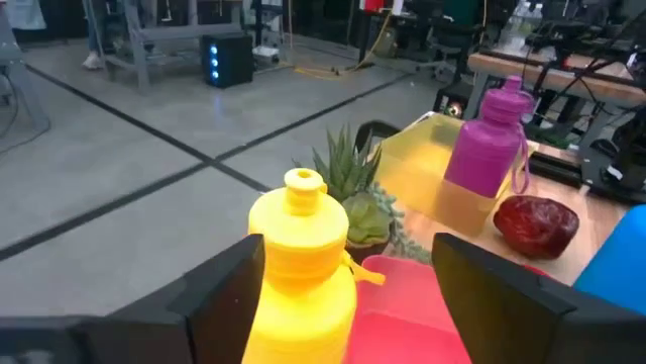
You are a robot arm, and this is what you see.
moving the purple bottle at (490, 142) right: does that increase its distance from the gripper? Write 1 for yes and 0 for no. 1
To get to the purple bottle at (490, 142), what vertical direction in the photo does the yellow bottle at (299, 217) need to move in? up
Is the yellow bottle at (299, 217) left or right of the fingertips from this viewpoint? left
If someone dragged the yellow bottle at (299, 217) to the purple bottle at (490, 142), would that drag bring the object closer to the camera or farther from it? farther
